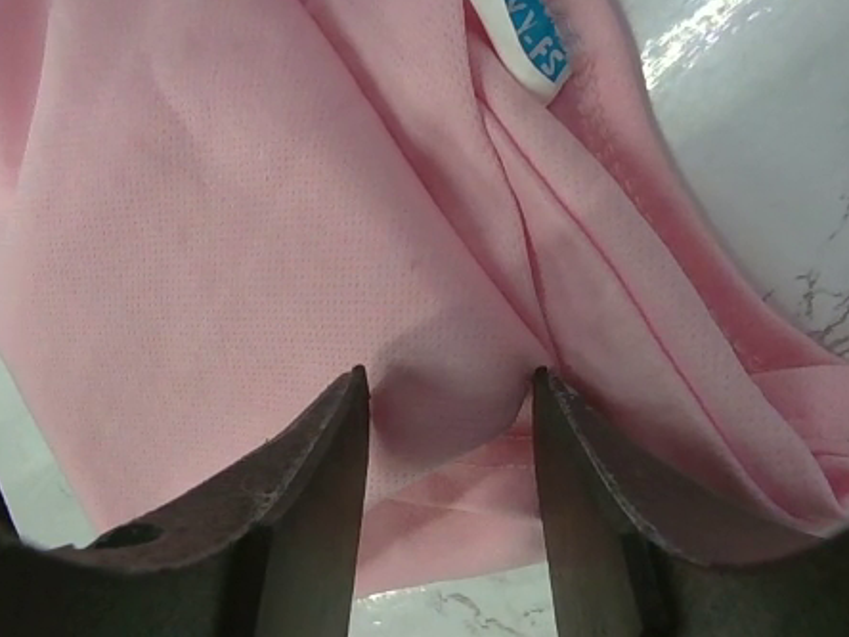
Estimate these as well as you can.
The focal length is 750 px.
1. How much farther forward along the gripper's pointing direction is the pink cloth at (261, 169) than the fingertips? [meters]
roughly 0.038 meters
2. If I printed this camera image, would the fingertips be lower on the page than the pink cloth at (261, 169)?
yes
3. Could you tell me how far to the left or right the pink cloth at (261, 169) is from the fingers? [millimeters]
39 millimeters left
